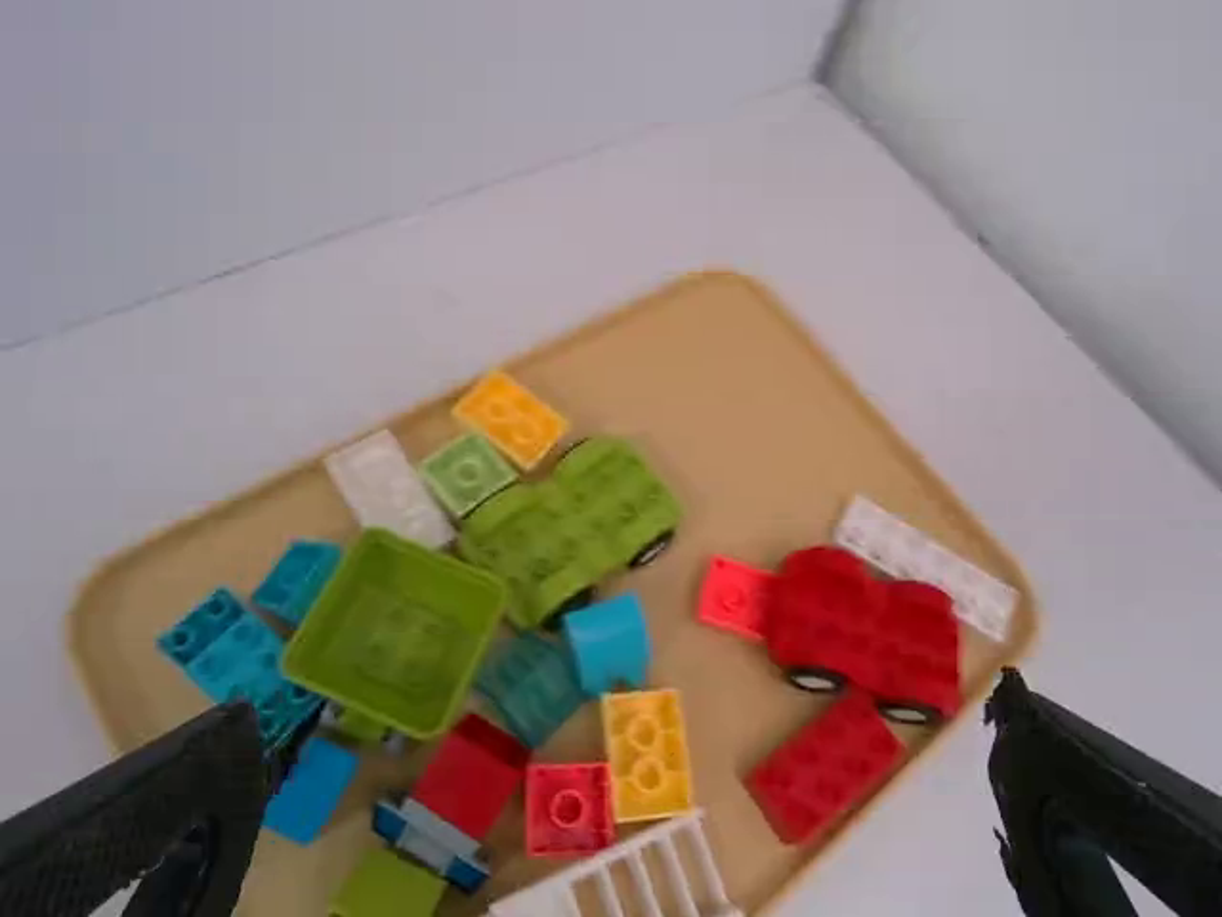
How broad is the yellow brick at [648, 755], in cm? About 3.3 centimeters, judging by the image.
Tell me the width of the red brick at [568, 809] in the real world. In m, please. roughly 0.033 meters
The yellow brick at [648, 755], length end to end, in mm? 48 millimeters end to end.
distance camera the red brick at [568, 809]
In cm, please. I'd say 28.2 centimeters.
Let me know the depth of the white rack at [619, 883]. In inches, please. The camera is 11.0 inches from the white rack at [619, 883].
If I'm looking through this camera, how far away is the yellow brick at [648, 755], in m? About 0.297 meters from the camera.
